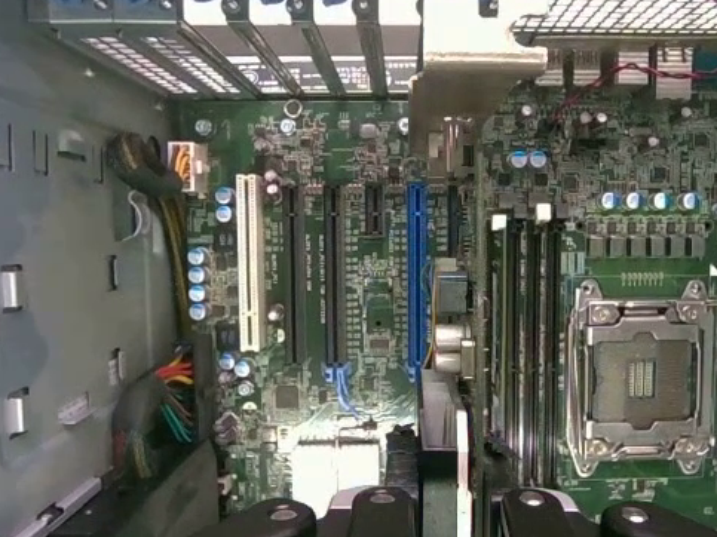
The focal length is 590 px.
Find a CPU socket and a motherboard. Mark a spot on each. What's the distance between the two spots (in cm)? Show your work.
CPU socket: pixel (639, 367), depth ≈ 30.0 cm
Motherboard: pixel (616, 242), depth ≈ 29.3 cm
Difference in the image plane ≈ 6.5 cm
Depth difference = 30.0 - 29.3 = 0.7 cm
Straight-line distance = √(difference in the image plane² + depth difference²) = √(6.5² + 0.7²) = 6.5 cm
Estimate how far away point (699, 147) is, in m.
0.29
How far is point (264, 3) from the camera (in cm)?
17.8
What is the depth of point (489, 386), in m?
0.30
